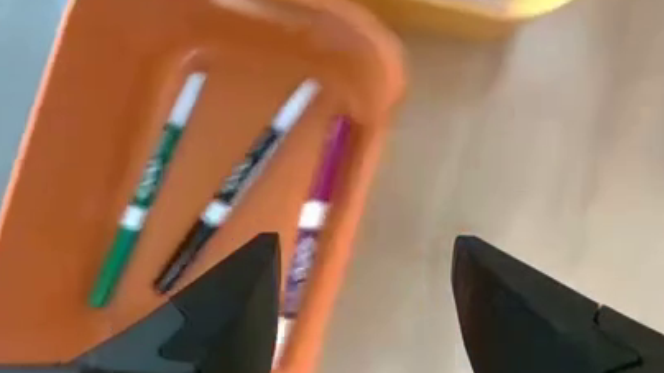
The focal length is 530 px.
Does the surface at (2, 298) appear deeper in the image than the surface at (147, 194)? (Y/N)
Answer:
N
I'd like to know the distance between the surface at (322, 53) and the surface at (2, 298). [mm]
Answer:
180 mm
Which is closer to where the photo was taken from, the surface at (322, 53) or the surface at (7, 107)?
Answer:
The surface at (322, 53)
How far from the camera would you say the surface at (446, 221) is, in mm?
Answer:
278 mm
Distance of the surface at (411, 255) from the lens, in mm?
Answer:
279 mm
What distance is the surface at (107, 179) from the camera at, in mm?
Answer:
273 mm
